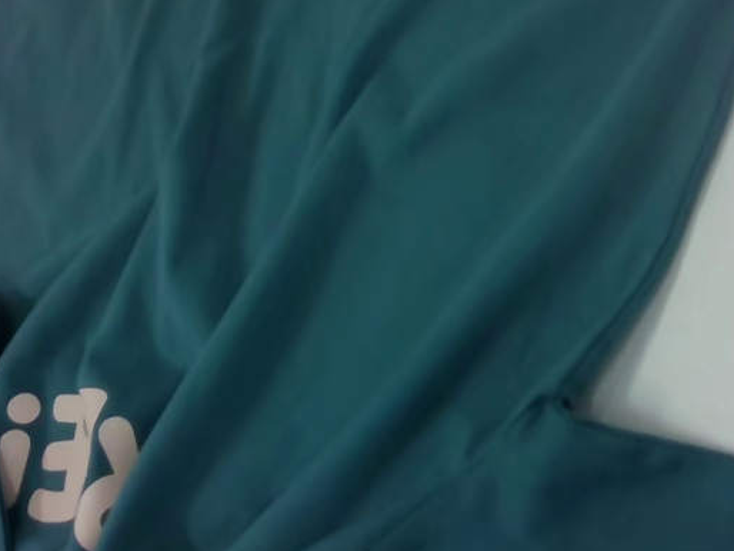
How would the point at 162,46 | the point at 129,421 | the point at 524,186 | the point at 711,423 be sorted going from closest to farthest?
1. the point at 711,423
2. the point at 524,186
3. the point at 129,421
4. the point at 162,46

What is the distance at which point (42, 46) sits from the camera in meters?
0.504

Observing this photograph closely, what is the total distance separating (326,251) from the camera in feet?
1.029

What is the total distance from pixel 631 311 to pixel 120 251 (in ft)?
0.757

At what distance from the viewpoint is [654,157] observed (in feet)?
0.834

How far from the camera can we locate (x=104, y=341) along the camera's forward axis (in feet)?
1.175

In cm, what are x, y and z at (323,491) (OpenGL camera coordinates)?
(-1.3, -6.5, -26.0)

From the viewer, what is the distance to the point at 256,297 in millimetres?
313

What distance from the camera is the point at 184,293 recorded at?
34.0 cm

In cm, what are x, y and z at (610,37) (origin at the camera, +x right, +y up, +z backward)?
(7.7, 7.6, -27.7)

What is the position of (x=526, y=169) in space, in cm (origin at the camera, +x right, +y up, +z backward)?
(5.1, 3.4, -27.9)

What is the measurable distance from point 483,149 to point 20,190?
0.279 m

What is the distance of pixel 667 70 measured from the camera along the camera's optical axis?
260 millimetres

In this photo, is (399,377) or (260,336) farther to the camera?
(260,336)

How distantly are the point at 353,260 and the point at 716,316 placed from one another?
123mm

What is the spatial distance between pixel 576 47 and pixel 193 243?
165mm

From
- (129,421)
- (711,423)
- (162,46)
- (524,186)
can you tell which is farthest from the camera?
(162,46)

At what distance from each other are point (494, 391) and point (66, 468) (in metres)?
0.207

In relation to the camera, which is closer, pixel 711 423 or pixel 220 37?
pixel 711 423

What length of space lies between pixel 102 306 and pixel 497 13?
209 millimetres

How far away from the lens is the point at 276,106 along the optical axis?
36.2cm

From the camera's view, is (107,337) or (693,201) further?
(107,337)

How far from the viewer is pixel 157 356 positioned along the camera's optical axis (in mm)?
345
